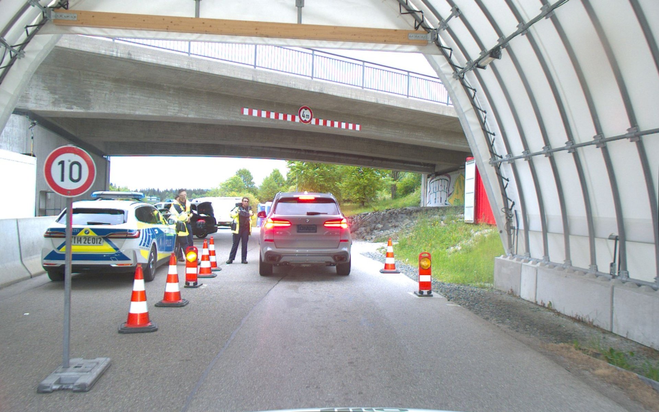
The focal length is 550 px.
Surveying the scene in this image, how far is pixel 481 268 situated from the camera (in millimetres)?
12658

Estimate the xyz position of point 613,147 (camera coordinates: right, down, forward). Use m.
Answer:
(3.70, -0.70, 7.35)

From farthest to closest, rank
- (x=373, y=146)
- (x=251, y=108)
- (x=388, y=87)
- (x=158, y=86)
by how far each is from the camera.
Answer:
(x=373, y=146), (x=388, y=87), (x=251, y=108), (x=158, y=86)

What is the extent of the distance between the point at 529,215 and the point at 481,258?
3.90 metres

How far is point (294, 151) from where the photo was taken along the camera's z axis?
34.8 m

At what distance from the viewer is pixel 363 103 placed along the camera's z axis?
23.7m

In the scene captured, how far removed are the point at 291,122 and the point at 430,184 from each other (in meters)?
21.2

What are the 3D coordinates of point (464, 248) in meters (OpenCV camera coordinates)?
(3.90, 1.31, 16.67)

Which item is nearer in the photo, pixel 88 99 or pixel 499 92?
pixel 499 92

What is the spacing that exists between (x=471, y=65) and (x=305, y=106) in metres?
14.5

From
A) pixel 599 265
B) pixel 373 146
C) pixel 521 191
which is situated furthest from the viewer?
pixel 373 146

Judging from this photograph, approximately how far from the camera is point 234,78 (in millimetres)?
20054

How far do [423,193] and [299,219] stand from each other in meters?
33.8

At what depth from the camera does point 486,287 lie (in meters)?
11.0

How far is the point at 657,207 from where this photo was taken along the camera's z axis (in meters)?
6.76

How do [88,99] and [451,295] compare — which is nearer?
[451,295]

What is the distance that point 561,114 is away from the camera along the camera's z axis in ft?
27.4

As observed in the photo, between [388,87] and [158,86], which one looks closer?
[158,86]

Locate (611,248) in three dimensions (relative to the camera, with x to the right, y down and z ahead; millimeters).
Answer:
(4029, 632, 8082)

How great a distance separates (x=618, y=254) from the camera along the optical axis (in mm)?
7807

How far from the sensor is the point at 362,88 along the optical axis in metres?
23.3

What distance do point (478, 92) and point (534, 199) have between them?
2185mm

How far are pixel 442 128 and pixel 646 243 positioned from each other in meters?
21.8
